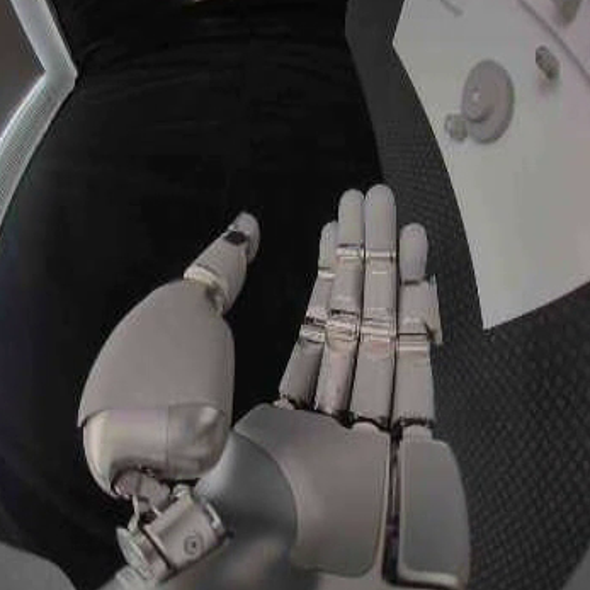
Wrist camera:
How much extra distance from the camera does the point at (90, 79) have compared with the point at (442, 172), in centimetres? Just the number.
Answer:
70.4
I'm trying to tell which is farther from the camera, the point at (235, 128) or the point at (164, 238).
Answer:
point at (235, 128)
I'm trying to figure out if the point at (386, 106) or the point at (339, 153) is closer to the camera. Which?
Answer:
point at (386, 106)
